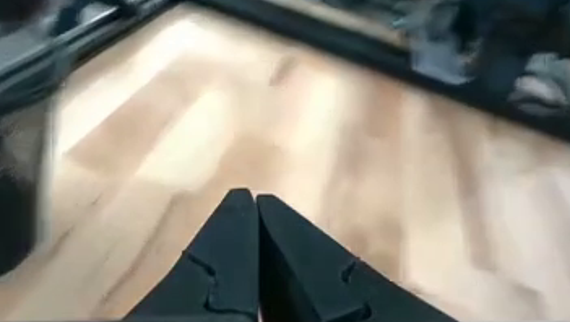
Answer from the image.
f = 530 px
Am I right that the surface at (419, 241) is closer to the camera than the surface at (127, 249), or not? Reply YES or NO.

NO.

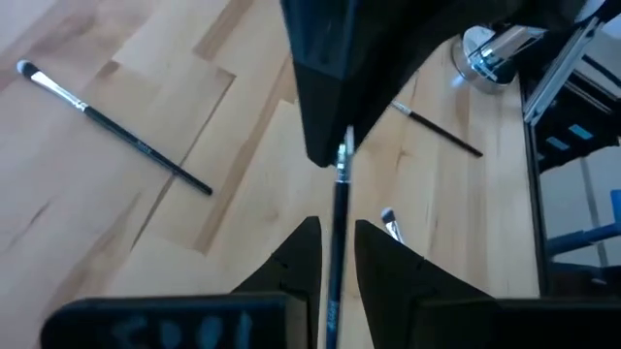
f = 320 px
Am I right that the surface at (316, 95) is closer to the camera than the surface at (179, 244), or not? Reply YES or NO.

YES.

